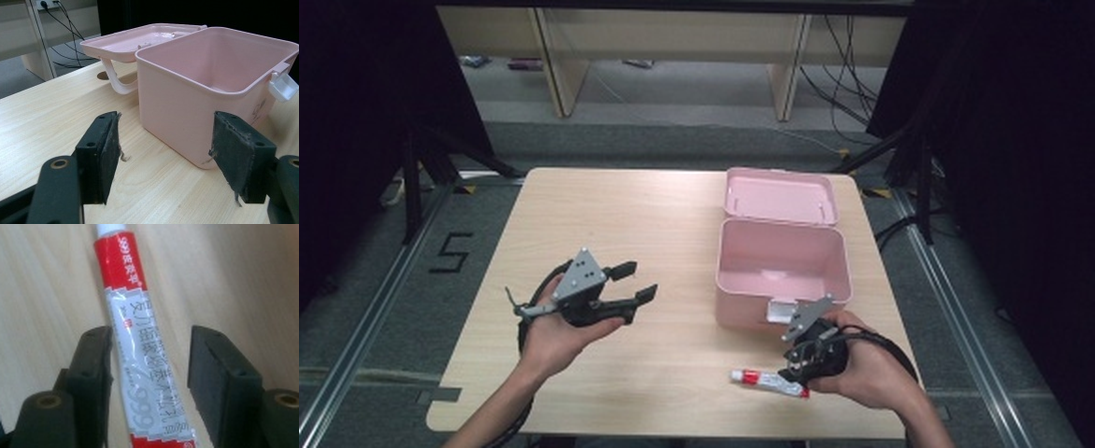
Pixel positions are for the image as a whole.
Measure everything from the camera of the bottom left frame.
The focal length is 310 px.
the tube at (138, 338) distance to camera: 149 mm.
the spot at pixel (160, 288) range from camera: 161 mm.
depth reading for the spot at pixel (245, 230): 165 mm.
